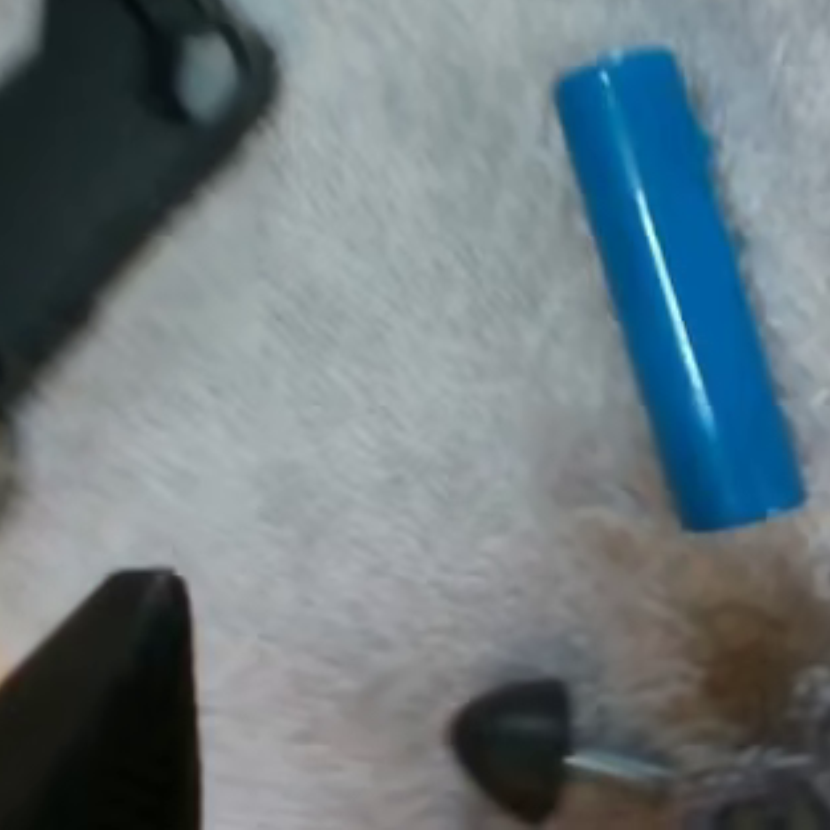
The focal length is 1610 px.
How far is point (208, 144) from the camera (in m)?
0.234
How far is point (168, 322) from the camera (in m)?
0.246
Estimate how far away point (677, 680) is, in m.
0.228
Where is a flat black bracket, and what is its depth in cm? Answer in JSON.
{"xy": [17, 224], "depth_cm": 23.8}
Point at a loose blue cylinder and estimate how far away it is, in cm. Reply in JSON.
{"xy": [680, 287], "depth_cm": 21.4}
